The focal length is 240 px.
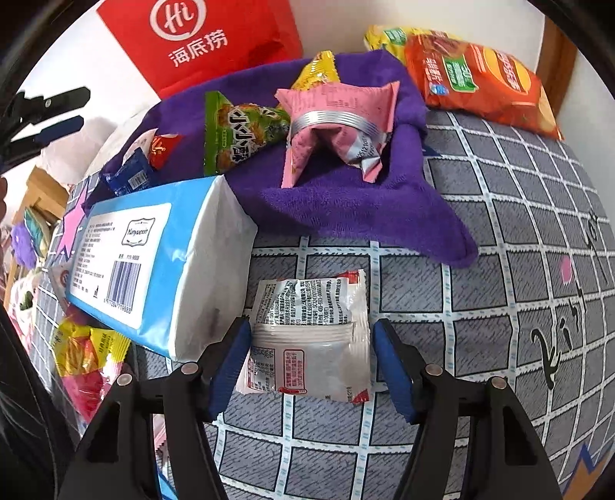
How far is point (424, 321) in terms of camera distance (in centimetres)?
11.4

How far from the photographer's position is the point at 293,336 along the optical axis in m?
0.104

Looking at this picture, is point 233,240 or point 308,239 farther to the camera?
point 308,239

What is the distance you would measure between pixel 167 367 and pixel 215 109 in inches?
7.34

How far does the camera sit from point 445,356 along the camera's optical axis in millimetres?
104

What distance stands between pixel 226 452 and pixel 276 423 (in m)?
0.043

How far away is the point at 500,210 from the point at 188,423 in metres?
0.200

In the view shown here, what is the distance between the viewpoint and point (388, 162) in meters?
0.143

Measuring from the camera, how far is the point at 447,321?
0.363ft

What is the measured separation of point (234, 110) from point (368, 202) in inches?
4.71

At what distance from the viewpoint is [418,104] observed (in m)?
0.125

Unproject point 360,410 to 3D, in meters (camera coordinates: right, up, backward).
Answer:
(0.025, -0.077, -0.104)

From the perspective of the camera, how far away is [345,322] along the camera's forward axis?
0.104m

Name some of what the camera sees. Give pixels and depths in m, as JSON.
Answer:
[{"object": "purple cloth", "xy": [346, 200], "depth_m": 0.110}]

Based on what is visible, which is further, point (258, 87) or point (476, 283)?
point (258, 87)

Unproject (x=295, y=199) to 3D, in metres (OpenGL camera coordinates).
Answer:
(-0.009, 0.031, -0.115)

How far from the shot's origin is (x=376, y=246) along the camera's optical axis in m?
0.136

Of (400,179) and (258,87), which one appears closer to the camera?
(400,179)
